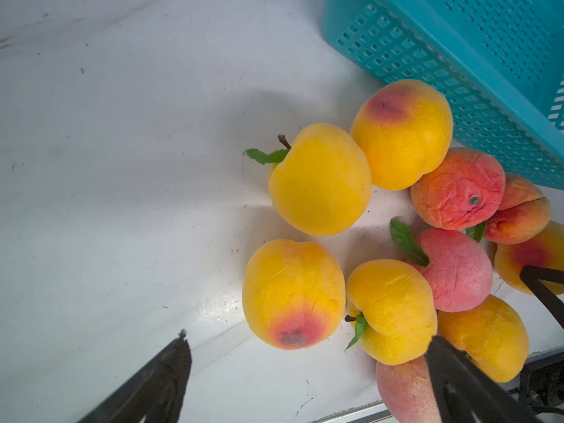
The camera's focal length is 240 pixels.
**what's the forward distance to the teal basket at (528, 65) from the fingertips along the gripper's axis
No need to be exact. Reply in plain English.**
I'd say 26 cm.

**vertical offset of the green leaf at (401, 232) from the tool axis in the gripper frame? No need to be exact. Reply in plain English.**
The up/down move of the end effector in its own frame that lines it up with the green leaf at (401, 232) is 4 cm down.

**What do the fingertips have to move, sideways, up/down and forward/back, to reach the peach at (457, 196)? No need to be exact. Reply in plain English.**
Looks like 13 cm right, 1 cm up and 12 cm forward.

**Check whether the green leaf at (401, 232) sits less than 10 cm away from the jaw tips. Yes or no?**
no

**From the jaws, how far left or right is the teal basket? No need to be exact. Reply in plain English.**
27 cm right to line up with the teal basket.

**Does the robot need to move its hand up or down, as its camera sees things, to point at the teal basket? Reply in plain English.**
Needs to go up.

